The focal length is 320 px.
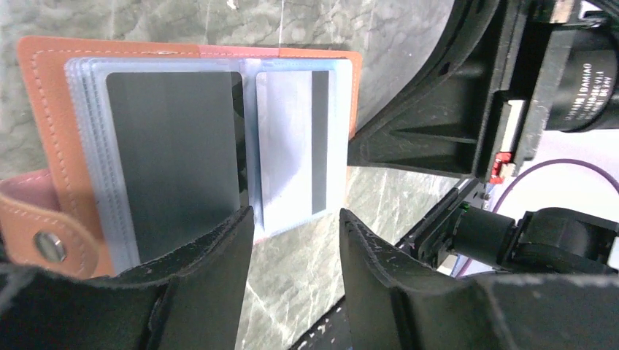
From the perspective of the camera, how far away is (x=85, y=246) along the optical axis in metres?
0.113

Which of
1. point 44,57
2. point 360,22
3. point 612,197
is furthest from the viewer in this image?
point 612,197

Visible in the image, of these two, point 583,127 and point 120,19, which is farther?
point 583,127

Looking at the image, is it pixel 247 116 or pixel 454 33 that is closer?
pixel 247 116

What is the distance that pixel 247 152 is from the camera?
6.07 inches

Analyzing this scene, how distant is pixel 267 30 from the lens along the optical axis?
0.156m

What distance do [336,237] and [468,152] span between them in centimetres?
10.9

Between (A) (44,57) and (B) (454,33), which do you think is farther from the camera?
(B) (454,33)

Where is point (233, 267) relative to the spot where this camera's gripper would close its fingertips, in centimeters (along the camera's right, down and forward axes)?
(-2.0, 1.4, -4.0)

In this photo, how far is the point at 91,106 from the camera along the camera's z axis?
4.08 inches

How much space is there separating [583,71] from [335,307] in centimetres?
22.7

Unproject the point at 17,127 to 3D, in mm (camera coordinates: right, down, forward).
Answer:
(-94, -16, 100)

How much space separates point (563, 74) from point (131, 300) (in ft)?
0.675

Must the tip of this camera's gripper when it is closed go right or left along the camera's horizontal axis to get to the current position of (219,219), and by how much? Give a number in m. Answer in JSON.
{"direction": "left", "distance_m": 0.036}

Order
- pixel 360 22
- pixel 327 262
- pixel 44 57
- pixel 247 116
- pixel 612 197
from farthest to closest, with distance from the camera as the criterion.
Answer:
pixel 612 197, pixel 327 262, pixel 360 22, pixel 247 116, pixel 44 57

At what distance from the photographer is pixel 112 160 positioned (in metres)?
0.110

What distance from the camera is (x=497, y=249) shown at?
1.139ft

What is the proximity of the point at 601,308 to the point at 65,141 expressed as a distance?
0.140 metres

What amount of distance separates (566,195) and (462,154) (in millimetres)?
512

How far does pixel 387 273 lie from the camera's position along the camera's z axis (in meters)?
0.075

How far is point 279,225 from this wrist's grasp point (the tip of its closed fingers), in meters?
0.036

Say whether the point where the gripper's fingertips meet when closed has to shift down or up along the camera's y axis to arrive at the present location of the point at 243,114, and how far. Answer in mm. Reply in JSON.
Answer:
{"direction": "up", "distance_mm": 46}

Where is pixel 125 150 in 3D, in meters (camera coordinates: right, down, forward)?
(-0.065, -0.009, 0.112)

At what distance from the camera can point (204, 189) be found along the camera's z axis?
0.137 metres

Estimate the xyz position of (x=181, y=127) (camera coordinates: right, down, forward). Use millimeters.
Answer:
(-50, -19, 123)

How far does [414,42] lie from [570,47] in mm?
122

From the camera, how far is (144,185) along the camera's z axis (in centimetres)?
11.9
